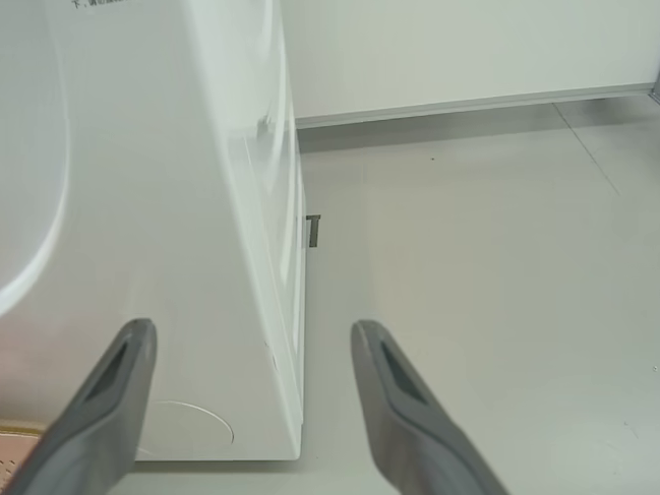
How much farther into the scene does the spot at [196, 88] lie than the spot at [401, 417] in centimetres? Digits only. 12.7
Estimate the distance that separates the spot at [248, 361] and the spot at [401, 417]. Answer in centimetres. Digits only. 26.2
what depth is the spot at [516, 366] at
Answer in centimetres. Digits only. 53.5
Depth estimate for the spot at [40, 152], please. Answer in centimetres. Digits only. 23.8
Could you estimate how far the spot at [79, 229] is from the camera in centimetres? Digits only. 25.1
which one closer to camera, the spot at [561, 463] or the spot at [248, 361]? spot at [248, 361]
